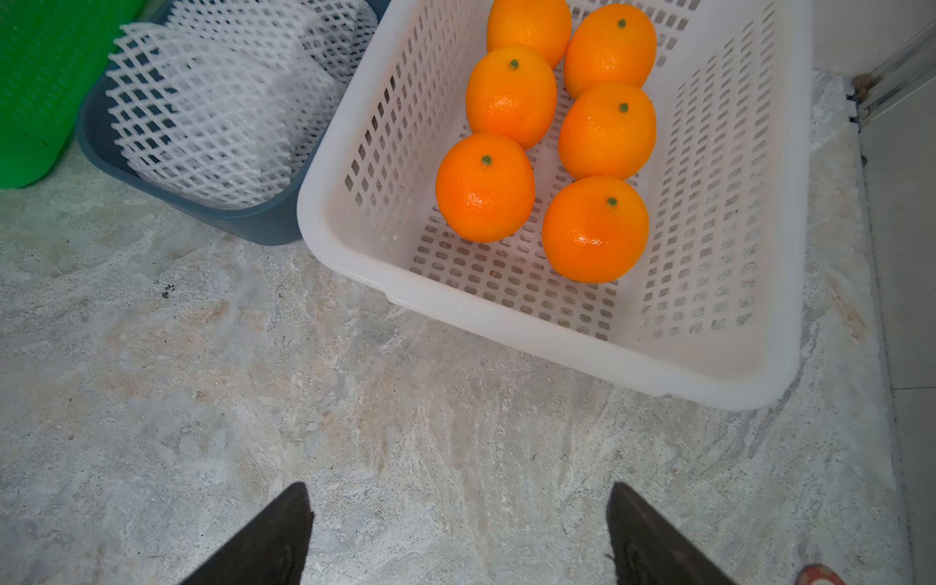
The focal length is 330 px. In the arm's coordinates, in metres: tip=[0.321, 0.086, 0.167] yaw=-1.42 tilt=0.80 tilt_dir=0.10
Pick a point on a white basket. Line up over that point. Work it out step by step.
White basket: at (557, 343)
Going straight down, the gripper lands at: (443, 457)
Error right in the image ≈ 0.053 m
Error up in the image ≈ 0.056 m
Image right, in the arm's axes = (cos(yaw), sin(yaw)) = (cos(-1.42), sin(-1.42)) = (0.150, -0.989)
Image up, in the arm's axes = (-sin(yaw), cos(yaw)) = (0.989, 0.150)
Move = error right × image right + error up × image up = 0.053 × (0.150, -0.989) + 0.056 × (0.989, 0.150) = (0.063, -0.044) m
Goal = tip + move = (0.321, 0.086) + (0.063, -0.044) = (0.384, 0.042) m
Length of the move = √(0.063² + (-0.044)²) = 0.077 m
Lined up already (within 0.02 m)? 0.077 ≥ 0.02, so no
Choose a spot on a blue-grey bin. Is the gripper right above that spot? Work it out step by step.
Blue-grey bin: at (243, 226)
Going straight down, the gripper lands at: (443, 457)
Error right in the image ≈ -0.145 m
Error up in the image ≈ 0.142 m
Image right, in the arm's axes = (cos(yaw), sin(yaw)) = (cos(-1.42), sin(-1.42)) = (0.150, -0.989)
Image up, in the arm's axes = (-sin(yaw), cos(yaw)) = (0.989, 0.150)
Move = error right × image right + error up × image up = -0.145 × (0.150, -0.989) + 0.142 × (0.989, 0.150) = (0.119, 0.165) m
Goal = tip + move = (0.321, 0.086) + (0.119, 0.165) = (0.440, 0.251) m
Length of the move = √(0.119² + 0.165²) = 0.203 m
Lined up (within 0.02 m)? 0.203 ≥ 0.02, so no
